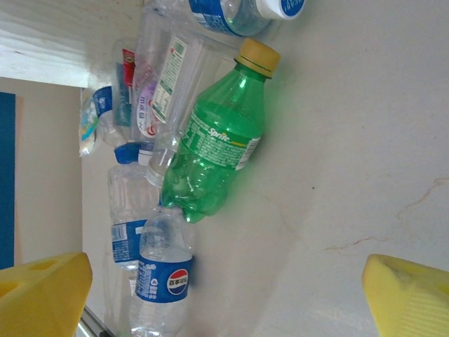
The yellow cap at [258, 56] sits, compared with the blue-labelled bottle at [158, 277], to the right in the photo.
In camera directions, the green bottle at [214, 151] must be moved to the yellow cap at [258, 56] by 3.1 centimeters right, 6.5 centimeters up and 1.7 centimeters back.
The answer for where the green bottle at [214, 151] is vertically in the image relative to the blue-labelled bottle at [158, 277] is up.
